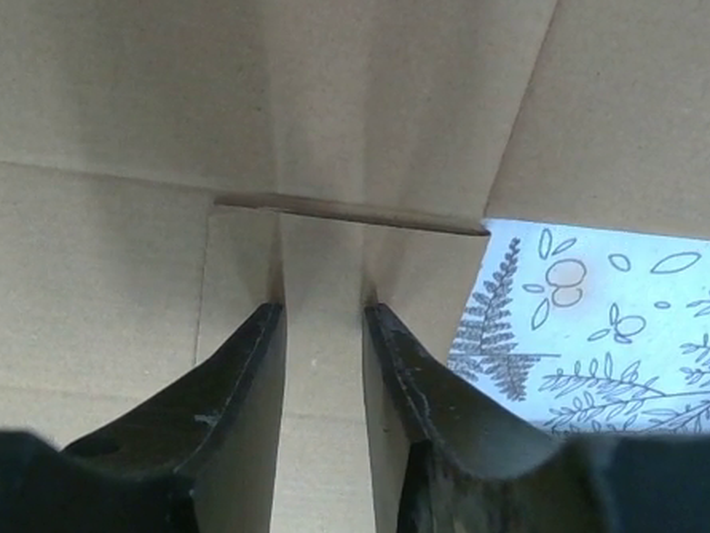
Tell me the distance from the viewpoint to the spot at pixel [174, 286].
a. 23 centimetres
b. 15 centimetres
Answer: b
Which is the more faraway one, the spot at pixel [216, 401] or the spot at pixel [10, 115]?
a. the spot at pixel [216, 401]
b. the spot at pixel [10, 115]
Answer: b
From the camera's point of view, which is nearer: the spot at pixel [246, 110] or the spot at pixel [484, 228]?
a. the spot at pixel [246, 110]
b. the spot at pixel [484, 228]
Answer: a
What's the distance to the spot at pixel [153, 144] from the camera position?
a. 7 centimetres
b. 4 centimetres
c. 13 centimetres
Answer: c
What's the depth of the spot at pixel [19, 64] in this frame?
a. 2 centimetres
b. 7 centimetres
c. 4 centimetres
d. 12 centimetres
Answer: d
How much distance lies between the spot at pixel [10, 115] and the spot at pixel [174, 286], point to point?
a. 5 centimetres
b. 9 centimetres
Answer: a
